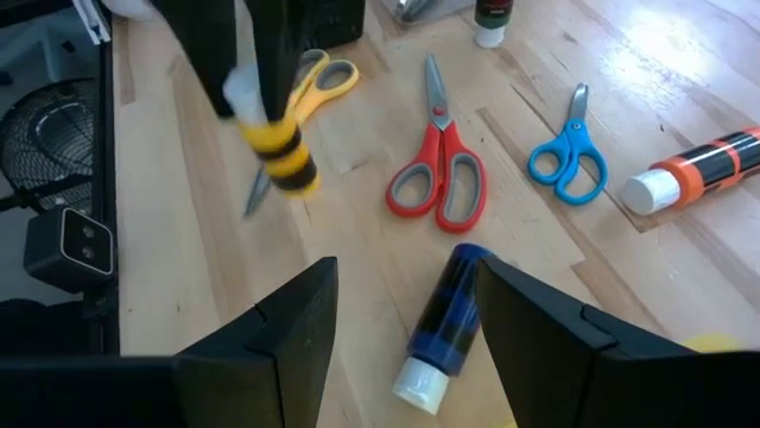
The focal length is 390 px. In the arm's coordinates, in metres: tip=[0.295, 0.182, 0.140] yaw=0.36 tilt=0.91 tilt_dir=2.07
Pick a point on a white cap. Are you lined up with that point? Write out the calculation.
White cap: pixel (422, 384)
Spot straight below the gripper: (436, 357)
Gap right in the picture ≈ -0.008 m
Gap up in the picture ≈ -0.014 m
Picture right, in the arm's axes = (cos(yaw), sin(yaw)) = (cos(0.36), sin(0.36)) = (0.936, 0.352)
Picture up, in the arm's axes = (-sin(yaw), cos(yaw)) = (-0.352, 0.936)
Move = gap right * picture right + gap up * picture up = -0.008 * (0.936, 0.352) + (-0.014) * (-0.352, 0.936) = (-0.003, -0.016) m
New position = tip + move = (0.295, 0.182) + (-0.003, -0.016) = (0.292, 0.166) m
Distance to move = sqrt((-0.003)^2 + (-0.016)^2) = 0.016 m
Lined up (within 0.02 m)? 0.016 < 0.02, so yes
